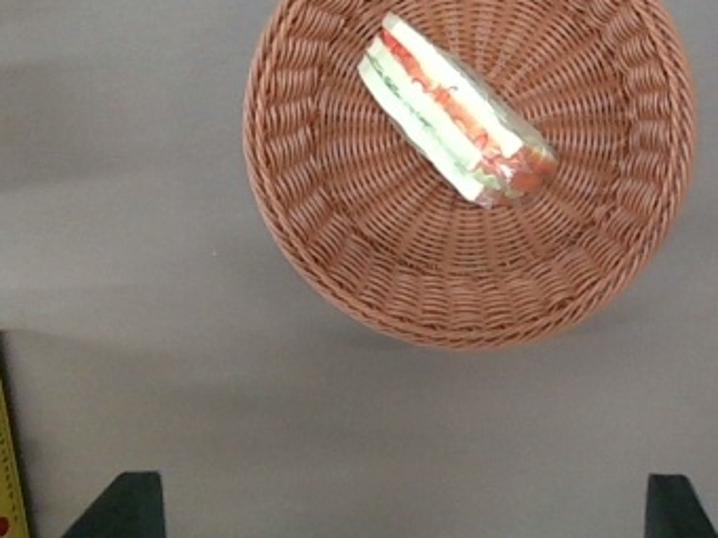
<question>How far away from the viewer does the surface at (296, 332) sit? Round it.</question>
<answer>Relative to the camera, the surface at (296, 332) sits at a depth of 64 cm.</answer>
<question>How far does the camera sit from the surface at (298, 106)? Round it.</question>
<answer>The surface at (298, 106) sits 56 cm from the camera.</answer>
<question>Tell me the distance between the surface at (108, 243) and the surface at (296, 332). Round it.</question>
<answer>The segment joining the surface at (108, 243) and the surface at (296, 332) has a length of 15 cm.</answer>
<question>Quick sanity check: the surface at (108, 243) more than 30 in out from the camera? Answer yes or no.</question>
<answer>no</answer>
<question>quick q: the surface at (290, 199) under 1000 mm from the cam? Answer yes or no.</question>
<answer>yes</answer>
